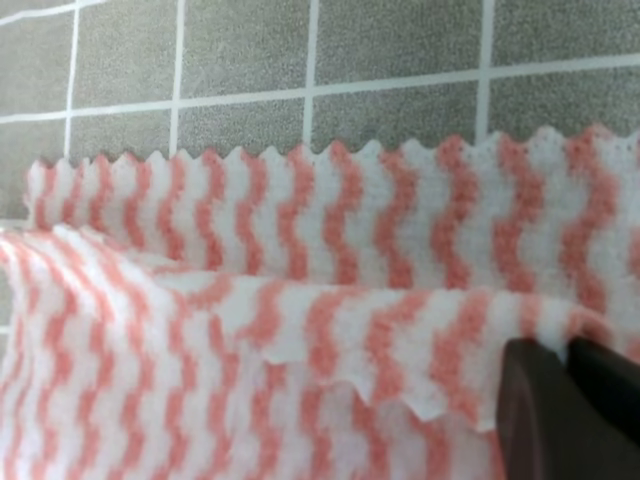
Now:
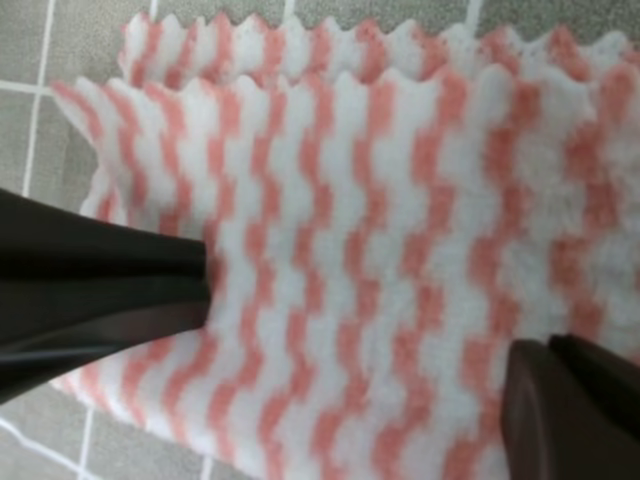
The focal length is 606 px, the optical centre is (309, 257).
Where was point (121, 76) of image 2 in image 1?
[26, 212]
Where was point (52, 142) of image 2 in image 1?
out of view
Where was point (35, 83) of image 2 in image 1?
out of view
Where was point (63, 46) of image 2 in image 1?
out of view
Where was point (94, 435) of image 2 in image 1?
out of view
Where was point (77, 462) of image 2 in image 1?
out of view
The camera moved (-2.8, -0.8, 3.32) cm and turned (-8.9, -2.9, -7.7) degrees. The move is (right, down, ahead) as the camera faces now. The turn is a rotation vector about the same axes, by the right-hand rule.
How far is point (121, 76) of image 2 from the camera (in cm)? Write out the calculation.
In image 1: (26, 212)
Lens distortion: small
With the camera's turn undone = (26, 212) rotated by (8.9, 2.9, 7.7) degrees = (70, 82)
Disparity in x = 70 - 121 = -51 px
Pixels from centre = 70 - 309 = -239 px
Depth = (focal length * move right - pixels from centre * move ahead) / disparity = (606 * (-2.8) - (-239) * 3.32) / (-51) = (-1696.8 - (-793.48)) / (-51) = -903.32 / (-51) = 17.7 cm
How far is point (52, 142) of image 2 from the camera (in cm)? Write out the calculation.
In image 1: out of view, so can't triangulate
Depth: about 20.3 cm
